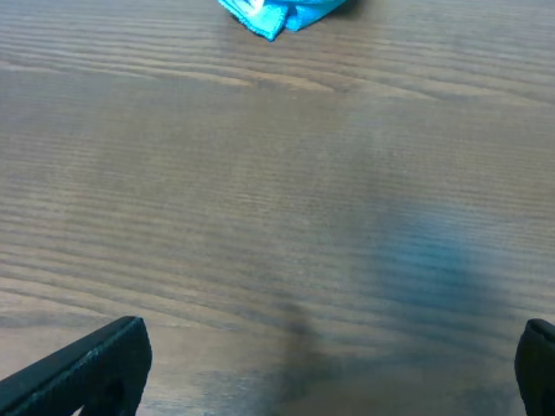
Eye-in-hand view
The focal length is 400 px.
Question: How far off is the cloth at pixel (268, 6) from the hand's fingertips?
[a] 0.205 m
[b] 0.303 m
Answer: b

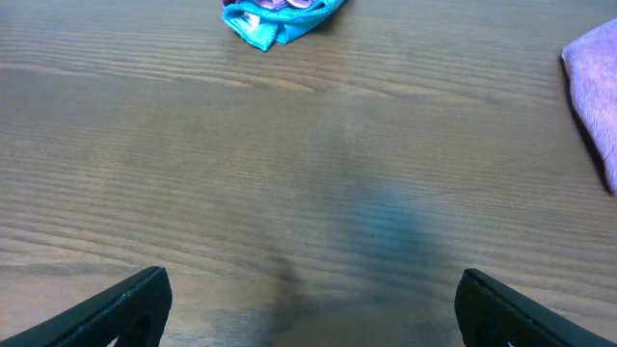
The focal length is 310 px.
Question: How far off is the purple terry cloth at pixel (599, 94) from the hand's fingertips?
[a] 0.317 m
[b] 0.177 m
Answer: a

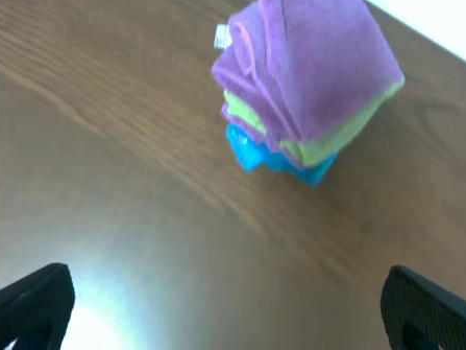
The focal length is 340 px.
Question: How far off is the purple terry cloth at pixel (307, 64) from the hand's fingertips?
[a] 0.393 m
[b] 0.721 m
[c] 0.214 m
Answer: c

